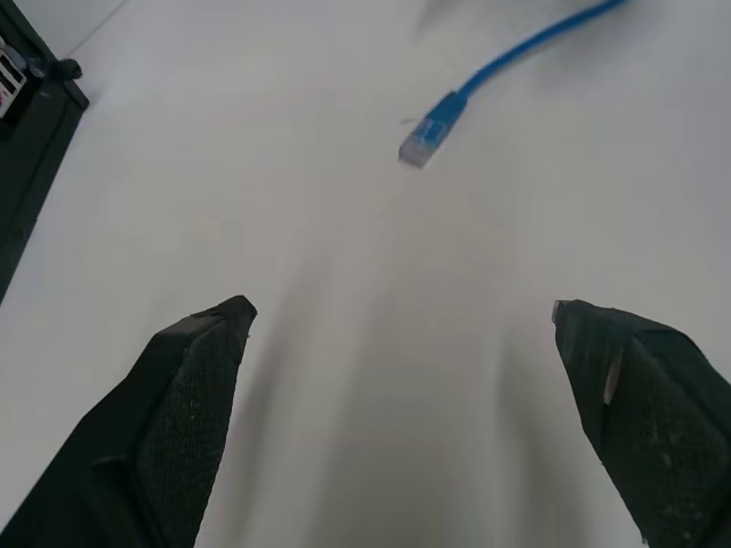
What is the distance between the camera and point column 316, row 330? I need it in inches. 6.1
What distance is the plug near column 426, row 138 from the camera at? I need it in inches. 7.3
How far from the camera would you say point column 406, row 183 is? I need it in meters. 0.181
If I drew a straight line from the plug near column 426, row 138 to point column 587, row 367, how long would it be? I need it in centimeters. 12.5
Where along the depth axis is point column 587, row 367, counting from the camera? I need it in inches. 3.3
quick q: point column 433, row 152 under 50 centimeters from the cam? yes
